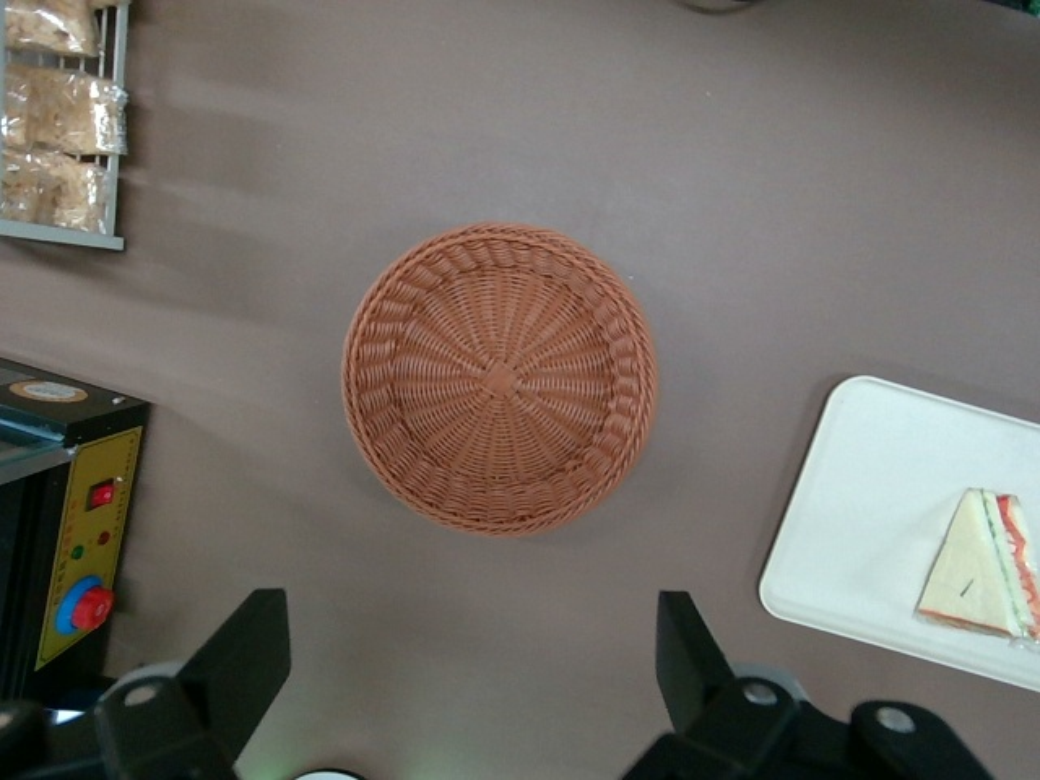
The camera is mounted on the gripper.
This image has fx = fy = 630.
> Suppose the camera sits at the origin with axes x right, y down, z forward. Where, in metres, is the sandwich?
(0.425, 0.178, 0.583)
